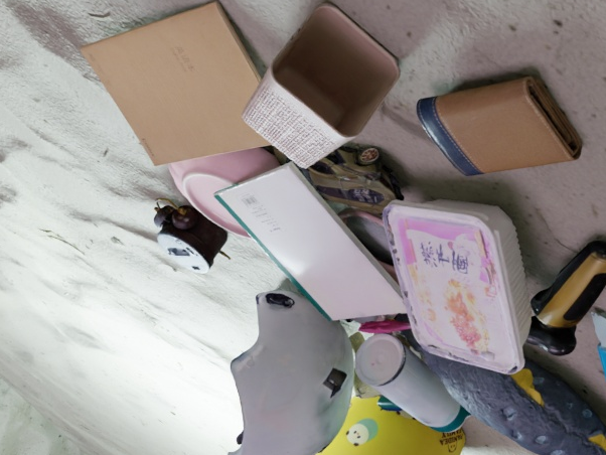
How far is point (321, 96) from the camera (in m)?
0.748
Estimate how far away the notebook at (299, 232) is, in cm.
100.4
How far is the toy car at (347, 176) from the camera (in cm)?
93.0
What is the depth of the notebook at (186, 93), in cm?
92.9
